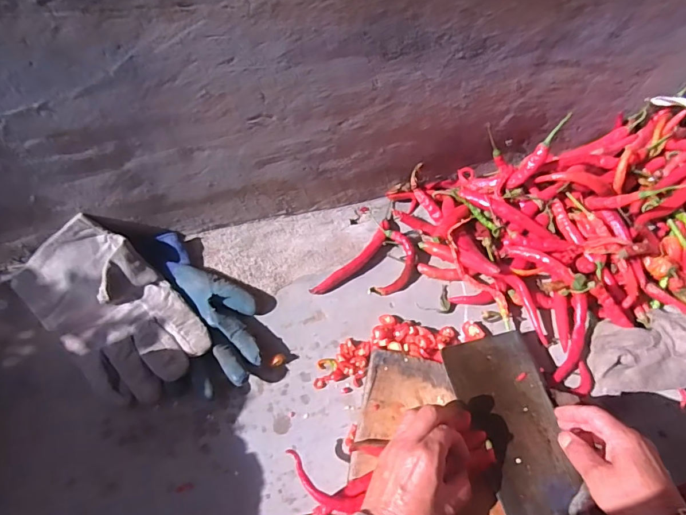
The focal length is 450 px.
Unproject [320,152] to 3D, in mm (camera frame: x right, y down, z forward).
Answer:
(-27, -129, 553)

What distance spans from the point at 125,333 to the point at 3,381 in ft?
0.460

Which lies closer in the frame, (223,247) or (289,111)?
(289,111)

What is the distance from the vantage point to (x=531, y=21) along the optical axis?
19.55 inches

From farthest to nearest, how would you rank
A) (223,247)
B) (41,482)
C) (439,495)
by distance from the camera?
(223,247) → (41,482) → (439,495)

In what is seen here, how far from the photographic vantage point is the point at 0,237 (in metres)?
0.519

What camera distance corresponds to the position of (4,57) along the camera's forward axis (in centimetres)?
37.3

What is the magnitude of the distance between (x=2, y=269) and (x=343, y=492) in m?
0.476

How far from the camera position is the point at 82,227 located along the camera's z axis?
0.520 meters

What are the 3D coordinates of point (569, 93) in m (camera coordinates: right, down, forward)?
(0.314, -0.226, 0.612)

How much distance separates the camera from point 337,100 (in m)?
0.497

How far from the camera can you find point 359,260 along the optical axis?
1.932 ft

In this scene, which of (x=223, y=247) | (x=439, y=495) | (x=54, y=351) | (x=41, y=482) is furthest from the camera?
(x=223, y=247)

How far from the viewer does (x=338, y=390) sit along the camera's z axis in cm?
50.3

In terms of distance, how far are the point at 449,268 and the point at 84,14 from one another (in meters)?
0.470

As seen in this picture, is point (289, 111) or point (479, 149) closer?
point (289, 111)

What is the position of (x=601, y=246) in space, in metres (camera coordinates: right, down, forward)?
(0.342, -0.014, 0.582)

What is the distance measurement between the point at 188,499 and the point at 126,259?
0.267 meters

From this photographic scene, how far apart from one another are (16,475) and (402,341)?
42.0 centimetres

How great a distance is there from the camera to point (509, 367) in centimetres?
50.4

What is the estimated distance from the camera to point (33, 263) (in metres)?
0.535

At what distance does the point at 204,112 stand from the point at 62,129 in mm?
132
